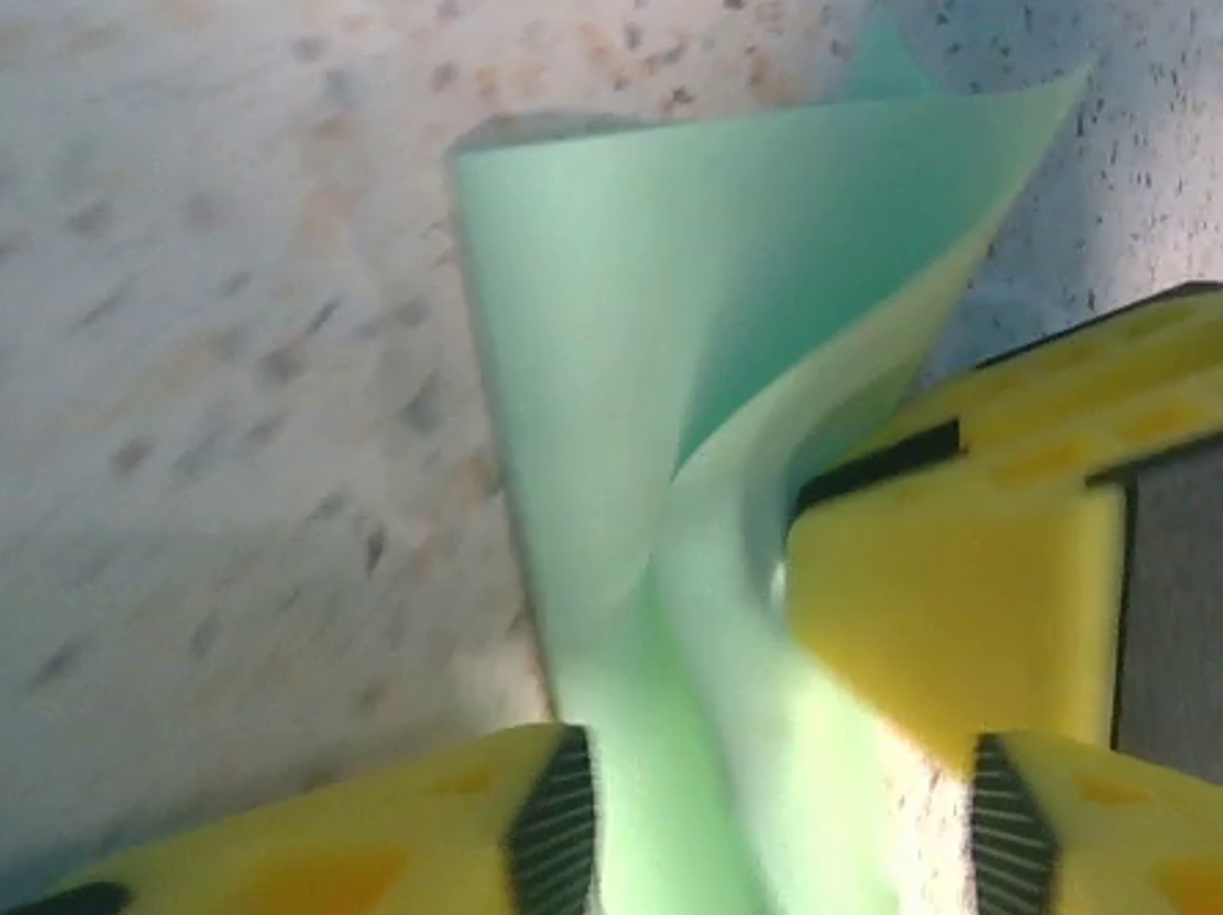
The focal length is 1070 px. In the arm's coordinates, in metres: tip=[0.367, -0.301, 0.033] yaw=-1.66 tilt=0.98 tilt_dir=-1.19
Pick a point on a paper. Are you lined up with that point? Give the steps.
Paper: pixel (707, 303)
Spot straight below the gripper: (603, 715)
Offset right in the image ≈ 0.014 m
Offset up in the image ≈ 0.040 m
Image right, in the arm's axes = (cos(yaw), sin(yaw)) = (cos(-1.66), sin(-1.66)) = (-0.089, -0.996)
Image up, in the arm's axes = (-sin(yaw), cos(yaw)) = (0.996, -0.089)
Move = offset right × image right + offset up × image up = 0.014 × (-0.089, -0.996) + 0.040 × (0.996, -0.089) = (0.039, -0.018) m
Target = tip + move = (0.367, -0.301) + (0.039, -0.018) = (0.406, -0.319) m
Length of the move = √(0.039² + (-0.018)²) = 0.043 m
Lined up (within 0.02 m)? 0.043 ≥ 0.02, so no
